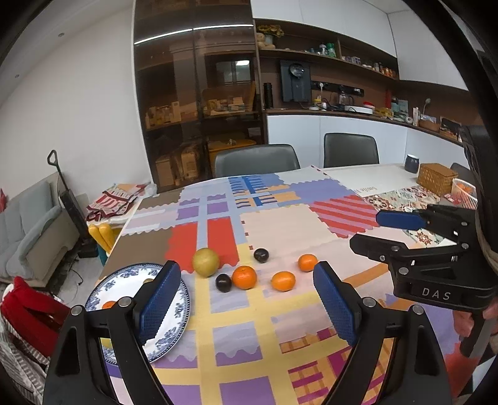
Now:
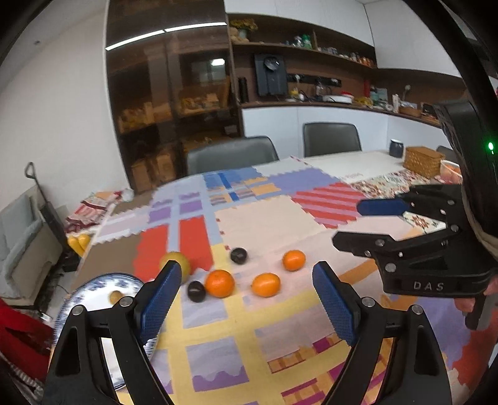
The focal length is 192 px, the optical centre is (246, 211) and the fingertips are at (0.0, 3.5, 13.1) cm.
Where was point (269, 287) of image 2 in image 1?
[285, 283]
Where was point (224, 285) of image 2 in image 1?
[249, 279]
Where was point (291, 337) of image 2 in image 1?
[300, 325]
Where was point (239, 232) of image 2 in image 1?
[261, 234]
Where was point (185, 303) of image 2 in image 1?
[213, 292]
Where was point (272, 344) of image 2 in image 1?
[285, 329]
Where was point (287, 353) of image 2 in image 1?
[296, 338]
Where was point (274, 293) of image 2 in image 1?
[290, 288]
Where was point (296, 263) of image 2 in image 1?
[310, 265]
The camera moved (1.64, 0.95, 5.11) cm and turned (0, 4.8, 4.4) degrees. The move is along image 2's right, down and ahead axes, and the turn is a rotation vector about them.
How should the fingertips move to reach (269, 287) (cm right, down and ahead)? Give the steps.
Same point in image 1: (285, 283)
Lens distortion: small
Without the rotation = (285, 283) rotated by (0, -4.8, -4.4) degrees = (274, 279)
Disparity in y = 279 - 287 = -8 px, too small to triangulate
Depth ≈ 22.6 cm
Right of the camera ≈ 2.8 cm
Down from the camera ≈ 9.4 cm
From the fingertips = (right, down, depth) - fingertips = (2.8, 9.4, 22.6) - (0.0, 3.5, 13.1) = (2.8, 5.9, 9.5) cm
Between the fingers? no
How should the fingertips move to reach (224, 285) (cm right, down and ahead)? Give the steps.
Same point in image 1: (249, 279)
Lens distortion: too large to triangulate
Depth ≈ 23.2 cm
Right of the camera ≈ -2.8 cm
Down from the camera ≈ 9.4 cm
From the fingertips = (right, down, depth) - fingertips = (-2.8, 9.4, 23.2) - (0.0, 3.5, 13.1) = (-2.8, 5.9, 10.1) cm
Between the fingers? no
